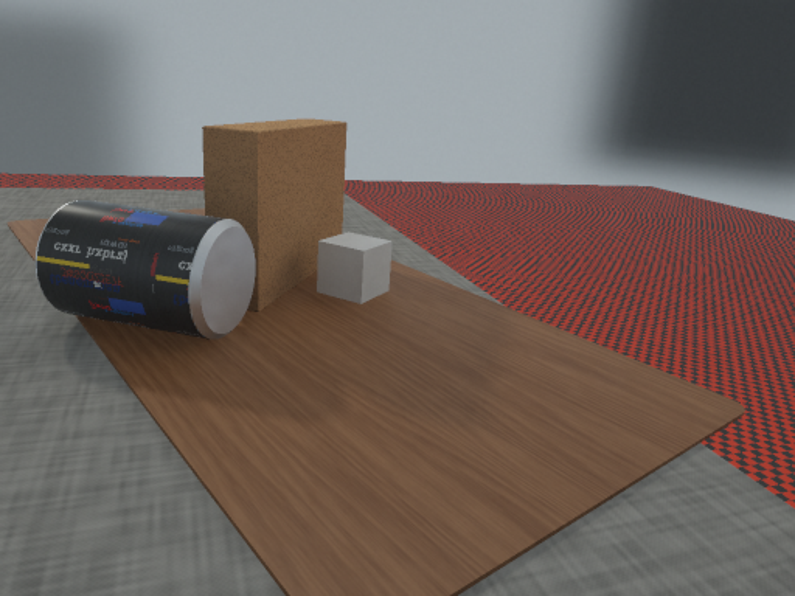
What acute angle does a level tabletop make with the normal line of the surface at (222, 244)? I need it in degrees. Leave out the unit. 1
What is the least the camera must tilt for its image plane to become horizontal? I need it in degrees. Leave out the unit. 71
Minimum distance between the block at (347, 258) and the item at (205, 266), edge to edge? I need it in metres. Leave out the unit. 0.070
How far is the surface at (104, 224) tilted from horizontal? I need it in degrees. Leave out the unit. 34
